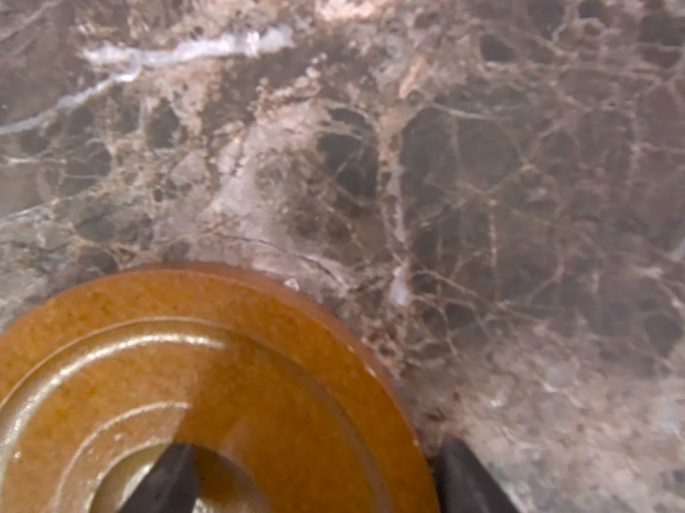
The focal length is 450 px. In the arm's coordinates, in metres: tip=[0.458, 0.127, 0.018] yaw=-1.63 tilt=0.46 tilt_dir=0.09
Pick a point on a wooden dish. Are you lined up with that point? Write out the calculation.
Wooden dish: at (92, 411)
Where the gripper would land: (307, 466)
Gap right in the image ≈ -0.045 m
Gap up in the image ≈ 0.011 m
Image right, in the arm's axes = (cos(yaw), sin(yaw)) = (cos(-1.63), sin(-1.63)) = (-0.059, -0.998)
Image up, in the arm's axes = (-sin(yaw), cos(yaw)) = (0.998, -0.059)
Move = gap right × image right + gap up × image up = -0.045 × (-0.059, -0.998) + 0.011 × (0.998, -0.059) = (0.014, 0.044) m
New position = tip + move = (0.458, 0.127) + (0.014, 0.044) = (0.472, 0.171) m
Distance to move = √(0.014² + 0.044²) = 0.046 m
Lined up (within 0.02 m)? 0.046 ≥ 0.02, so no
